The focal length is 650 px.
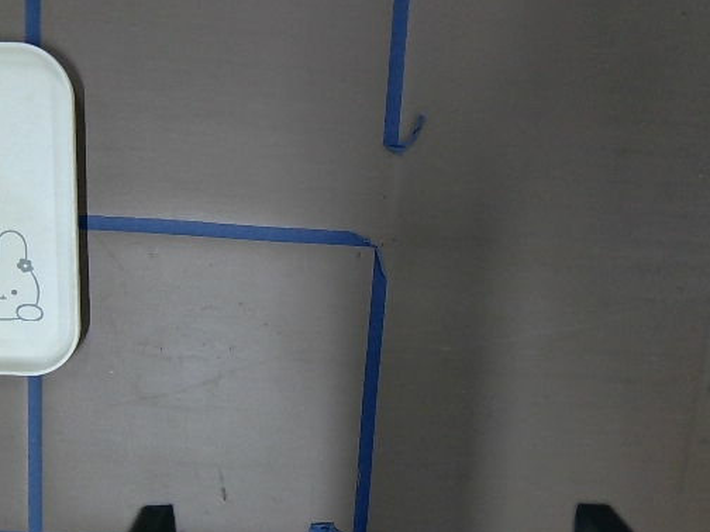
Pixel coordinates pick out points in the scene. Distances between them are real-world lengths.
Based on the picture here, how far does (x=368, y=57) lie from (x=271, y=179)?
10.4 cm

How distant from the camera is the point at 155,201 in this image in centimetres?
44.4

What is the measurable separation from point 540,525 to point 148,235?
14.08 inches

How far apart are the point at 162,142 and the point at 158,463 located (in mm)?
231

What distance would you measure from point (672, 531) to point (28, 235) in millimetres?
517

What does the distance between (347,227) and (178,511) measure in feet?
0.805

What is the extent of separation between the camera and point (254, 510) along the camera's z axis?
1.571 ft

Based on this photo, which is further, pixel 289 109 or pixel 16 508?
pixel 16 508

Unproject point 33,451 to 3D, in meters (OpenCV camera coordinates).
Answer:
(-0.235, 0.135, 0.464)

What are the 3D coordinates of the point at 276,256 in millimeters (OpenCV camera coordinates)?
(-54, -6, 453)

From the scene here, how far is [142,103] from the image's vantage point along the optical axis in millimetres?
435

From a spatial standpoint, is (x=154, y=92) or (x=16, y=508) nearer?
(x=154, y=92)

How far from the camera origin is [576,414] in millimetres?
479

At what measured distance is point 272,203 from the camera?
0.448m

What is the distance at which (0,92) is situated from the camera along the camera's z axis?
0.426 m

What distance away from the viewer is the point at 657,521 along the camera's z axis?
0.495m

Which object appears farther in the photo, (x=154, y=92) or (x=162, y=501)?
(x=162, y=501)

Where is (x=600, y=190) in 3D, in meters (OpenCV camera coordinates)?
(0.169, -0.052, 0.457)

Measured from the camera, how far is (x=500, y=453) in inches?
18.95

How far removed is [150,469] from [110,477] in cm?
3.0

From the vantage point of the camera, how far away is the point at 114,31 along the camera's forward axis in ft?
1.402
